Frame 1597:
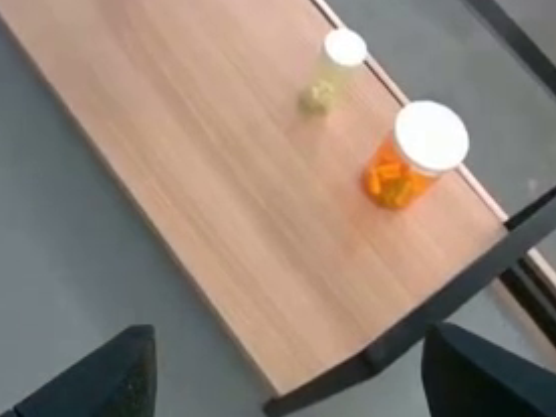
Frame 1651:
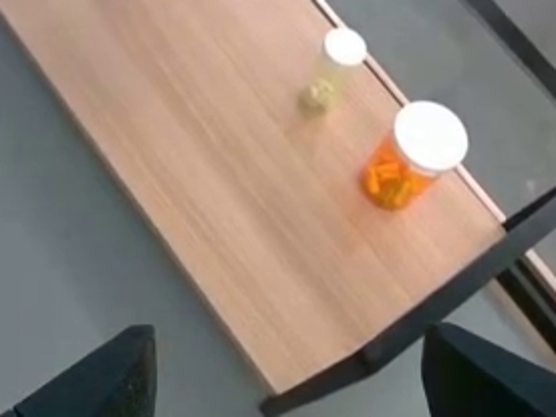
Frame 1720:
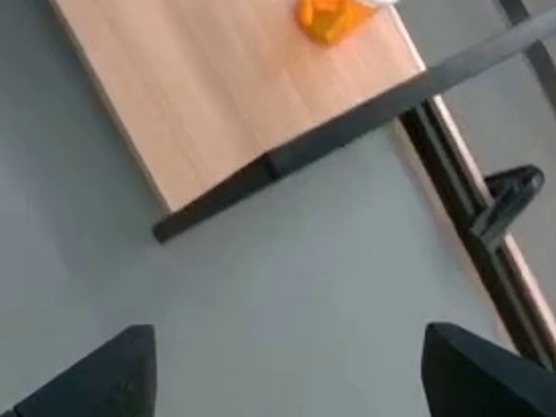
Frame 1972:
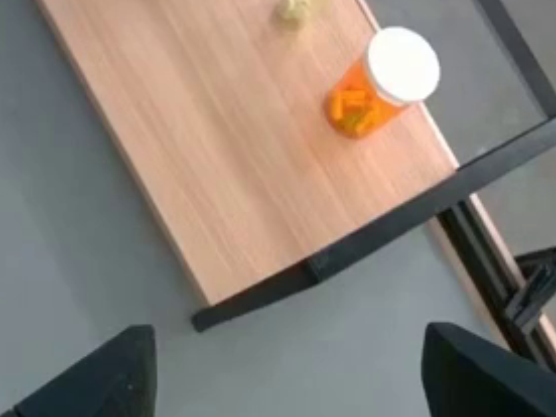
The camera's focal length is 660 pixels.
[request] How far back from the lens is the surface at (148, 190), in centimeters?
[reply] 37.0
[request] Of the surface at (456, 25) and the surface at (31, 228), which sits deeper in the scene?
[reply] surface at (456, 25)
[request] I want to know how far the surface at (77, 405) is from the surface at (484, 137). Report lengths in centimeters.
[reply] 160.2
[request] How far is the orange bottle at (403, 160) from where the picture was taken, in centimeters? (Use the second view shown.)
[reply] 38.2
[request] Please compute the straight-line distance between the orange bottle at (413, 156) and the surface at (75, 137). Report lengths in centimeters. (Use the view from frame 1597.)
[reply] 23.0
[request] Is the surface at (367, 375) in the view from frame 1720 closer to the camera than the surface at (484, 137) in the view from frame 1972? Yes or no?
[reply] Yes
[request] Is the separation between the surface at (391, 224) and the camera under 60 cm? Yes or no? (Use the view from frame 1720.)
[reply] Yes
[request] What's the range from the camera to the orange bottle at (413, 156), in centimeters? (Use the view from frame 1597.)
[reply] 37.3
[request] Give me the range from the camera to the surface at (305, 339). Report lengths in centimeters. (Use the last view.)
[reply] 42.1
